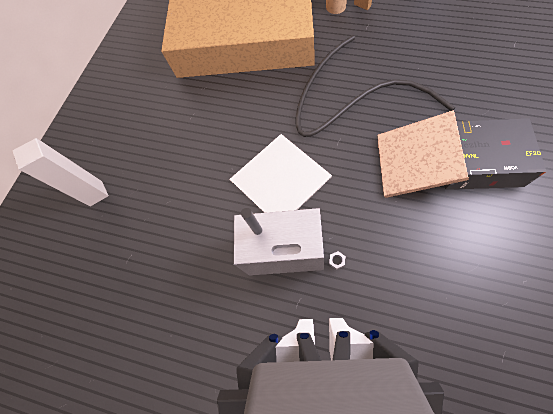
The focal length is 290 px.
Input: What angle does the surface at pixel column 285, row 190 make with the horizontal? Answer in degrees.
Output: 0
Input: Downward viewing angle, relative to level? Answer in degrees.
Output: 66
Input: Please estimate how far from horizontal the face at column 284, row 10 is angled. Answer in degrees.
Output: 0
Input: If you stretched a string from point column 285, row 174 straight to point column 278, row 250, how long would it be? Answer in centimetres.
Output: 12
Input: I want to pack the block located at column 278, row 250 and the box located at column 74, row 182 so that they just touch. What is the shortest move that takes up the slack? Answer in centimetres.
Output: 19
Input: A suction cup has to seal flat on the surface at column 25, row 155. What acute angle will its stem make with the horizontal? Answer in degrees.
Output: 90
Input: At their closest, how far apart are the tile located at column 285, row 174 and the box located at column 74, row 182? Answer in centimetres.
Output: 15
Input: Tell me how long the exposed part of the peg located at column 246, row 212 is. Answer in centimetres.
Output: 4
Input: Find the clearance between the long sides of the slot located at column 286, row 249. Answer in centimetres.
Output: 1
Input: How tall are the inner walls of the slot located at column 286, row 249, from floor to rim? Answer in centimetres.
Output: 1
